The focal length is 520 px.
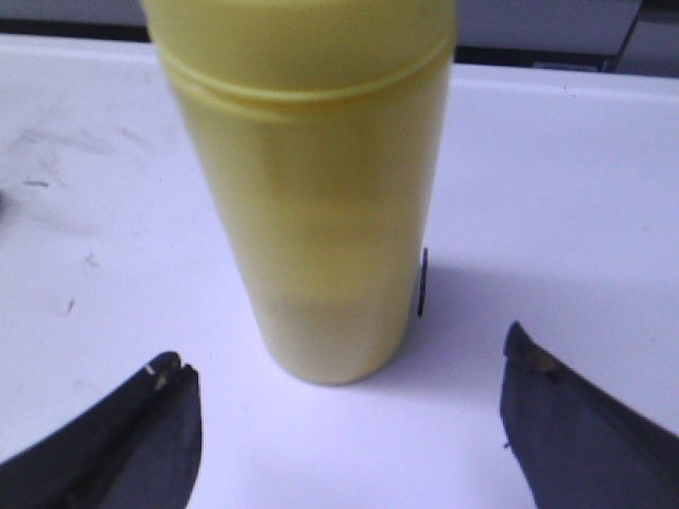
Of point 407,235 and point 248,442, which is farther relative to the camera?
point 248,442

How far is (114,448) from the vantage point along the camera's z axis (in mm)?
79

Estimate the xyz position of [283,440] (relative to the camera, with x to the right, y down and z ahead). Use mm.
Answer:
(-20, 76, 201)

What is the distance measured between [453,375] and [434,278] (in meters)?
0.05

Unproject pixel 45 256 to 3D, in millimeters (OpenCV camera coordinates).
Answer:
(-140, 7, 253)

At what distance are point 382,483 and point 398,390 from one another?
35 millimetres

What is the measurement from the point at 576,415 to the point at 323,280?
0.07 meters

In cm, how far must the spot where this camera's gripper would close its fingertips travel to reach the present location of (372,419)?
9.7

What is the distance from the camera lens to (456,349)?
223mm

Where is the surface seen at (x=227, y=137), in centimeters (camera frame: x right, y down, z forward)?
(-2.2, -2.1, 10.4)

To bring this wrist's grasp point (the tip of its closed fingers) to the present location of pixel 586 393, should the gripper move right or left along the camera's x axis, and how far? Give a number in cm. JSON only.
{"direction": "right", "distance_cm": 3.9}

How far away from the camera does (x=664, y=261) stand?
9.78 inches

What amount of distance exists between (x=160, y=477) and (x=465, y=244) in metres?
0.19

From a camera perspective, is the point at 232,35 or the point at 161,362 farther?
the point at 161,362

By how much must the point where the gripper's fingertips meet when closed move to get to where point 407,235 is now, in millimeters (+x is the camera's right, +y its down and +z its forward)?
(17, -34, 27)

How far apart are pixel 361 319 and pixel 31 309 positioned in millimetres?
160

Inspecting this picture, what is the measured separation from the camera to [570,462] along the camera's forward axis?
0.09m

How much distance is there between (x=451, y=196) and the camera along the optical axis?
0.27 meters

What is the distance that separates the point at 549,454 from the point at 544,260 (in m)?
0.17

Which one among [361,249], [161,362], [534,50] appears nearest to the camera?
[161,362]

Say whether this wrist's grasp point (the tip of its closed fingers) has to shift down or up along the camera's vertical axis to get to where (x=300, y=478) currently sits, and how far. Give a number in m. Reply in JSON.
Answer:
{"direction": "down", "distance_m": 0.055}

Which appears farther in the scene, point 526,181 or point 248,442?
point 526,181

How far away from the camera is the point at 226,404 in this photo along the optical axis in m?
0.21

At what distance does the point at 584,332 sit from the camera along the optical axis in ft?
0.75

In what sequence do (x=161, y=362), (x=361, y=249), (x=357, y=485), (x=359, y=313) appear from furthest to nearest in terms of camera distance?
1. (x=357, y=485)
2. (x=359, y=313)
3. (x=361, y=249)
4. (x=161, y=362)

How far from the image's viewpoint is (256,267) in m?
0.15

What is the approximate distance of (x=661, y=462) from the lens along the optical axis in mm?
68
